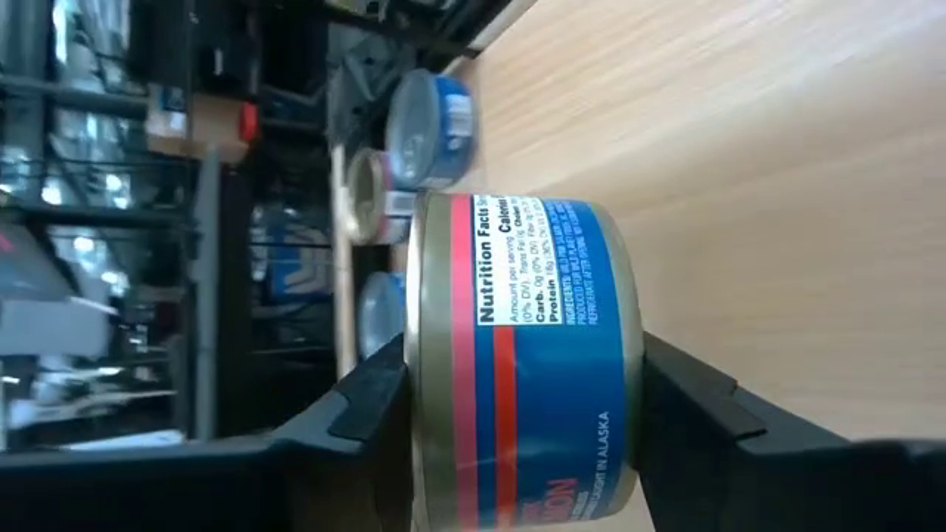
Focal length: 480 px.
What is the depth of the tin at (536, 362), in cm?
8.5
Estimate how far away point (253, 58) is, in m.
1.572
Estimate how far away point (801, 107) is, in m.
0.128
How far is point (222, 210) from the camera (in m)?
0.640
